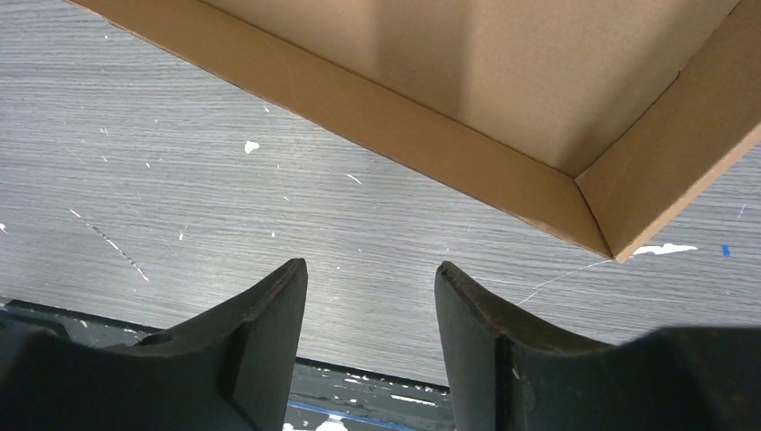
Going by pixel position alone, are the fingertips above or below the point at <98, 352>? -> above
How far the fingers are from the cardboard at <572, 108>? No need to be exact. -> 12 centimetres
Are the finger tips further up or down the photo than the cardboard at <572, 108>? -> down
